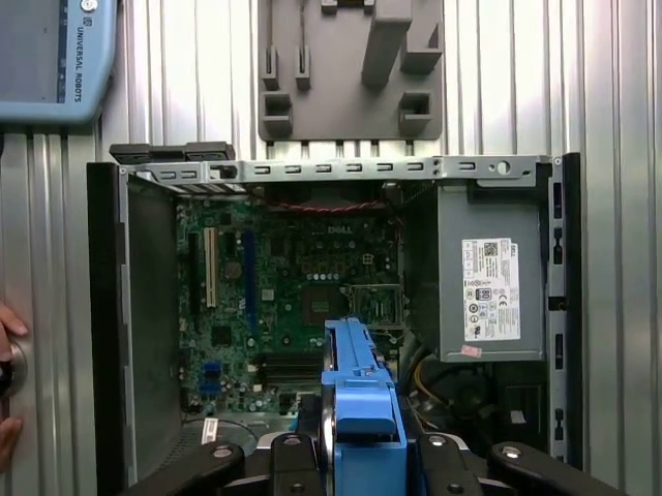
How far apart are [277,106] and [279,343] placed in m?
0.257

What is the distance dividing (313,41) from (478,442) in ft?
1.538

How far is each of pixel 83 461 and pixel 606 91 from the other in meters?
0.747

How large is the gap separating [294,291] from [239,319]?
2.68 inches

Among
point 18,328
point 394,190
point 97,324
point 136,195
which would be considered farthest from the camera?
point 18,328

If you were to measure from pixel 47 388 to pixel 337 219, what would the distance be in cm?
39.3

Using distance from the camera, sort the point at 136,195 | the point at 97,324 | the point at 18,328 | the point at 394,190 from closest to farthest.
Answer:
1. the point at 97,324
2. the point at 136,195
3. the point at 394,190
4. the point at 18,328

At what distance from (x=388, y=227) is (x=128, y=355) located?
27.9 cm

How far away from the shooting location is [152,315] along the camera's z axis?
0.373m

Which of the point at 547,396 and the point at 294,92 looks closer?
the point at 547,396

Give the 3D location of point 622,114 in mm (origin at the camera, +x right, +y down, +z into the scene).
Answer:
(337, -161, 467)

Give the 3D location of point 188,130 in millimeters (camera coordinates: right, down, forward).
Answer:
(-164, -142, 469)

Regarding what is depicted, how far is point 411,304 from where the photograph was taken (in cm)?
41.8

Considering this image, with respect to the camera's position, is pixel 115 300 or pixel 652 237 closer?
pixel 115 300

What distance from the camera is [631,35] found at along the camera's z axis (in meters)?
0.467

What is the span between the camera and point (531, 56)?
18.39 inches

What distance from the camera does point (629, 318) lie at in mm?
470

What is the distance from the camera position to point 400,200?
43.8cm

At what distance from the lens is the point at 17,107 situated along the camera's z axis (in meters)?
0.433

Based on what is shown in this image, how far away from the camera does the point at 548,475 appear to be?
95 millimetres

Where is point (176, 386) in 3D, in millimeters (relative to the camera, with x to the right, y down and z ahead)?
(-169, 146, 445)

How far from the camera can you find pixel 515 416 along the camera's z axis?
314 mm

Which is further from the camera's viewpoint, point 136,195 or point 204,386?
point 204,386
